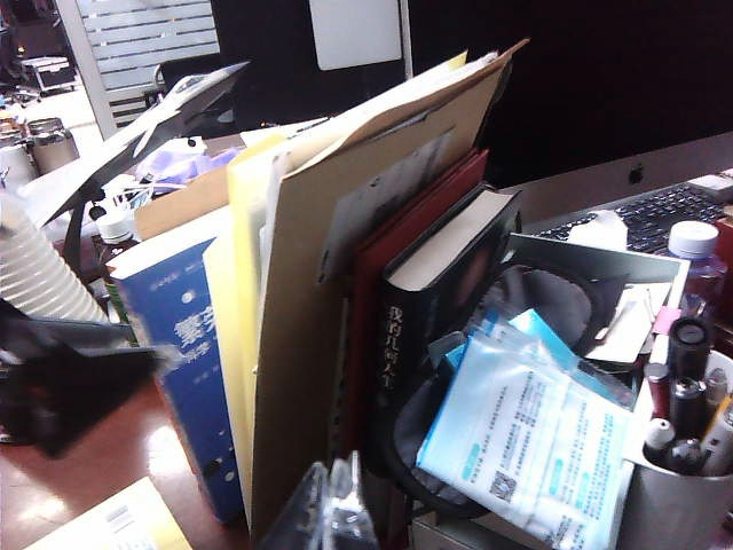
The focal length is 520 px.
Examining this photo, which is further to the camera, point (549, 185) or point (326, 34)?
point (326, 34)

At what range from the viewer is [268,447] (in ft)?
1.054

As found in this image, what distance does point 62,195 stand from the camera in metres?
0.633

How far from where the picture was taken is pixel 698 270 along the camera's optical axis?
41.3cm

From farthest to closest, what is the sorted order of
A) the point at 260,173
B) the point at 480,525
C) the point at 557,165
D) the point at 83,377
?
the point at 557,165 → the point at 480,525 → the point at 83,377 → the point at 260,173

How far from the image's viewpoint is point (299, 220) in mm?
223

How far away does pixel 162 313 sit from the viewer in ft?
1.140

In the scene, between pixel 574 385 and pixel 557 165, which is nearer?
pixel 574 385

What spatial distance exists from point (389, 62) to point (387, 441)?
921mm

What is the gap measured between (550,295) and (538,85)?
35.5 centimetres

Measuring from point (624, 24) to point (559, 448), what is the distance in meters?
0.557

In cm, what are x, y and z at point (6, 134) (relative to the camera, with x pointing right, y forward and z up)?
(-58.5, 83.2, 22.1)

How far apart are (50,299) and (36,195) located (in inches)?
8.97

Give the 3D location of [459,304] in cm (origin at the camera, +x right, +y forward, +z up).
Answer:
(5.5, 33.0, -2.0)

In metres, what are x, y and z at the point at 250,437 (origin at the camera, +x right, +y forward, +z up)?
(-0.075, 0.318, -0.100)

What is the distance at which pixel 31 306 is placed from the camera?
0.506 m

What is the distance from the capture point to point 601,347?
0.332m

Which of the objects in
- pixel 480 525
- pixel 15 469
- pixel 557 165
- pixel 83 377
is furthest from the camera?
pixel 557 165

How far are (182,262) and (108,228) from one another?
0.937ft

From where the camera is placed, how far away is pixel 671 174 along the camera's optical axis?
0.749 m

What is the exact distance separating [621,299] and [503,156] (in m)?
0.325

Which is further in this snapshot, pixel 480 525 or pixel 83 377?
pixel 480 525

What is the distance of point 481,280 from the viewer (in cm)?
35.5
